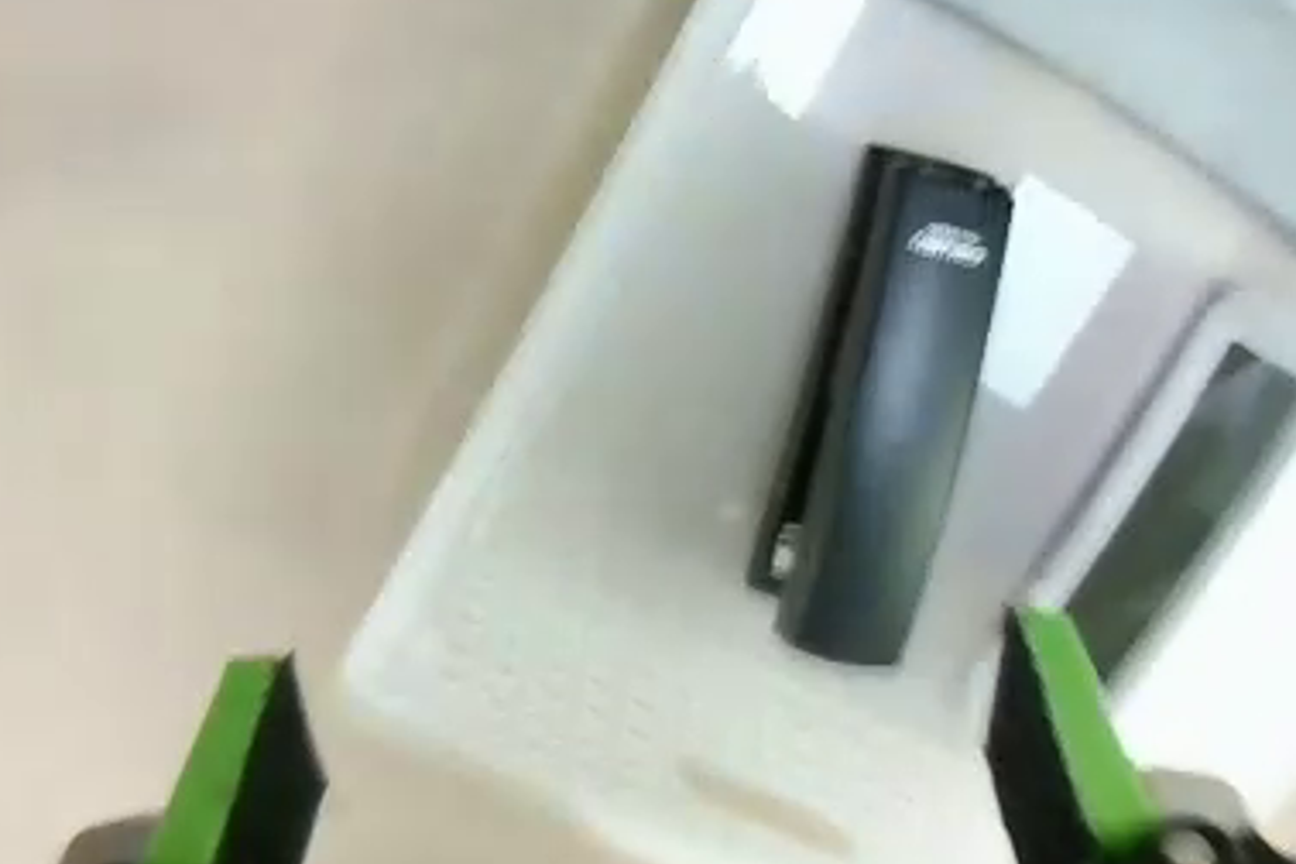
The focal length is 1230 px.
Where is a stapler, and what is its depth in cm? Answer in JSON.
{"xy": [889, 413], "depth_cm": 28.7}
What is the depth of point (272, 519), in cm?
32.8
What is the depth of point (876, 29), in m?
0.286
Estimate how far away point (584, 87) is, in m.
0.294
